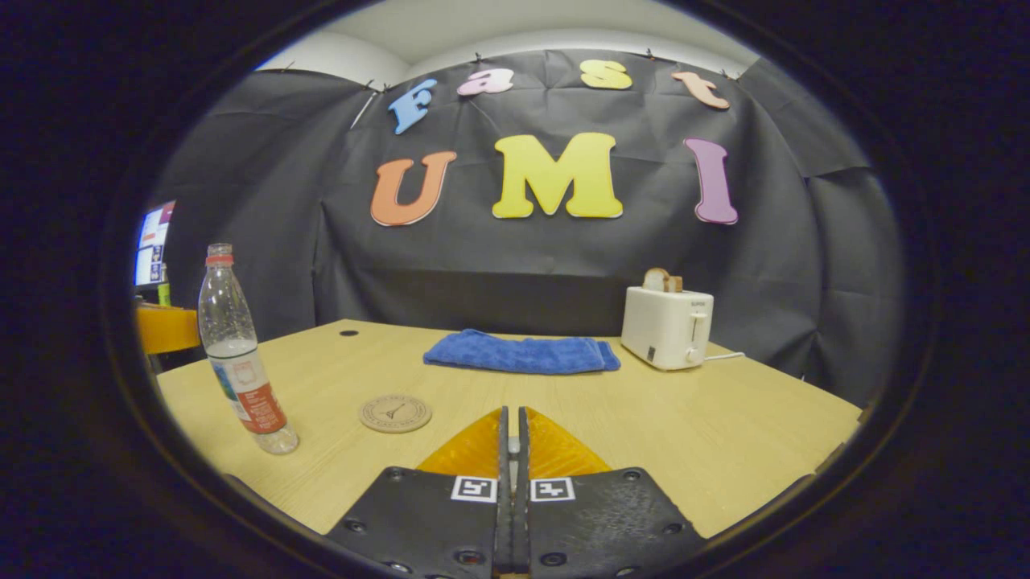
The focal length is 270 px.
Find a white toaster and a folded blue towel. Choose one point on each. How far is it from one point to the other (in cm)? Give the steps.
White toaster: pixel (666, 325), depth ≈ 43.9 cm
Folded blue towel: pixel (523, 354), depth ≈ 52.1 cm
Offset across the image ≈ 27.6 cm
Depth offset = 52.1 − 43.9 = 8.2 cm
Straight-line distance = √(offset across the image² + depth offset²) = √(27.6² + 8.2²) = 28.8 cm
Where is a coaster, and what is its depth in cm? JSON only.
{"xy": [395, 413], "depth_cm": 28.3}
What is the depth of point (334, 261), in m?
0.867
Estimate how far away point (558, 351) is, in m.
0.535
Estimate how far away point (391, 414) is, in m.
0.279
